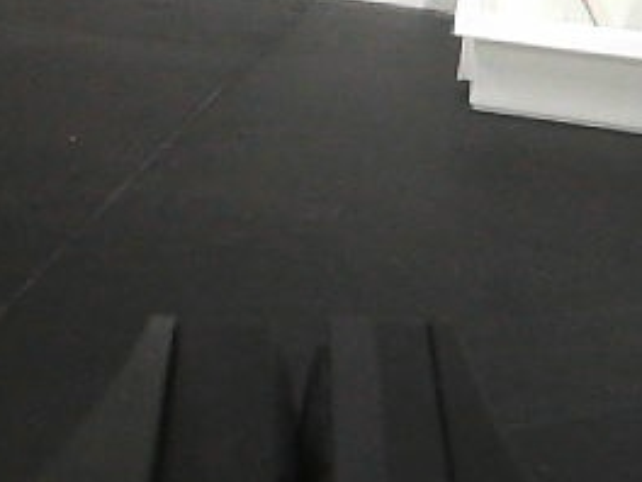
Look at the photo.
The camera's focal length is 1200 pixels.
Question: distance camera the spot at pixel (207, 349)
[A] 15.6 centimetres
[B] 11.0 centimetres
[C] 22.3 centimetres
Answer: [B] 11.0 centimetres

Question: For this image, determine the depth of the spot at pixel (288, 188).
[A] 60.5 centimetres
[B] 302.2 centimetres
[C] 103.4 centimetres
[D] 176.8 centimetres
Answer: [A] 60.5 centimetres

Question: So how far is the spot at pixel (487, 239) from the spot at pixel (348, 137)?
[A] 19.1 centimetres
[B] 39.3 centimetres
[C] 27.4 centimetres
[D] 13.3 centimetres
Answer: [D] 13.3 centimetres

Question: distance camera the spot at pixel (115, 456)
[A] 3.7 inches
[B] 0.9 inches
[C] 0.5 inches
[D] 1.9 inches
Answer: [A] 3.7 inches

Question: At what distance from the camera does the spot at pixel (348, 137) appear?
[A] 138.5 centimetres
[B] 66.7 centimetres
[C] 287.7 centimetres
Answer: [B] 66.7 centimetres

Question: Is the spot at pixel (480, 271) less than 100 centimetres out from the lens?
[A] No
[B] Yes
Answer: [B] Yes

